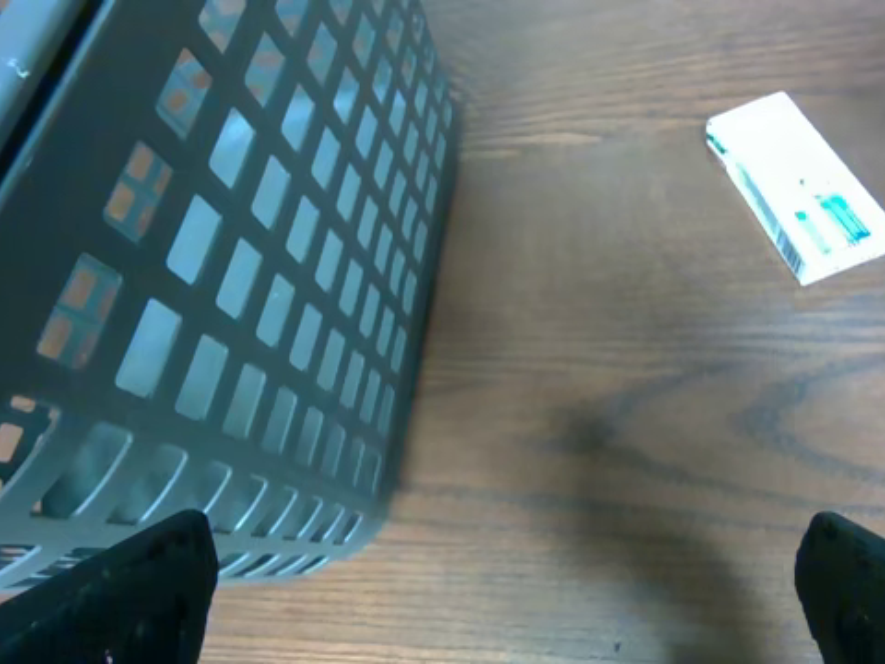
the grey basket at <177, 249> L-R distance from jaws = Left: 9 centimeters
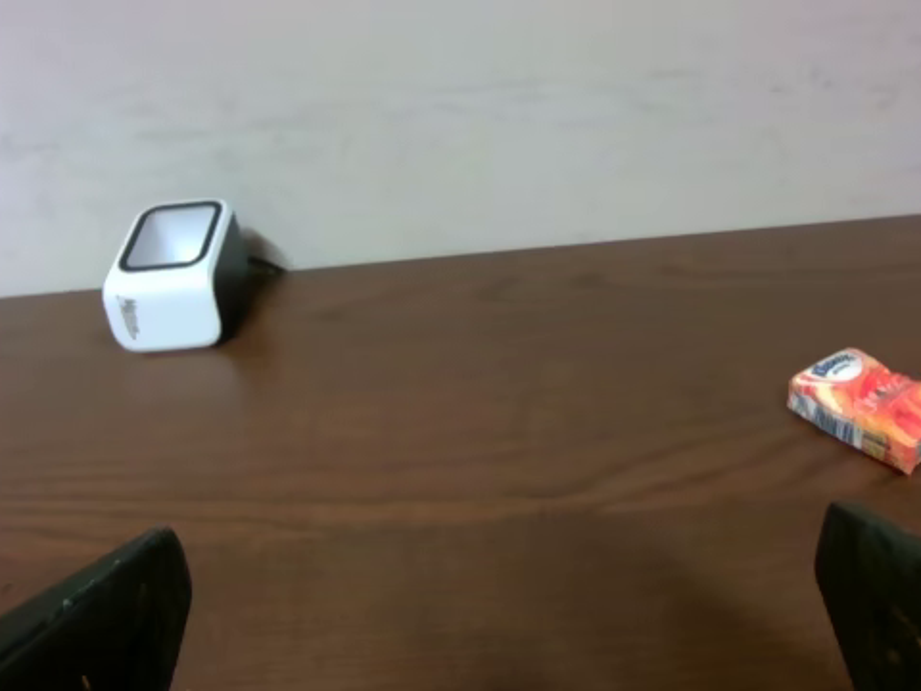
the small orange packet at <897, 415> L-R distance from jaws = Right: 22 centimeters
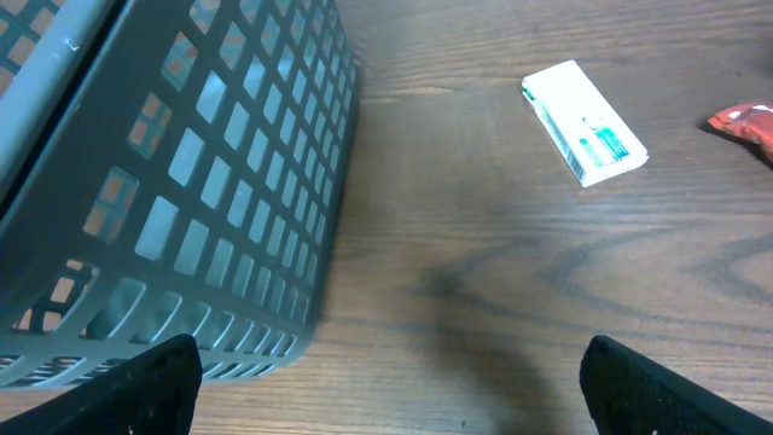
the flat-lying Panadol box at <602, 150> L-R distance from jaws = Right: 18 centimeters
